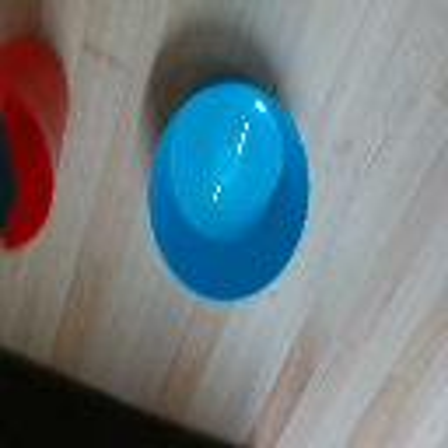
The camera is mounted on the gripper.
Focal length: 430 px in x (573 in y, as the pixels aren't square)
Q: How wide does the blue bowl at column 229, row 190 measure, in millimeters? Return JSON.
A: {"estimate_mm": 116}
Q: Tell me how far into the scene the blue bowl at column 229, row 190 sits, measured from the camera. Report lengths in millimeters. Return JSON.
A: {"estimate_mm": 349}
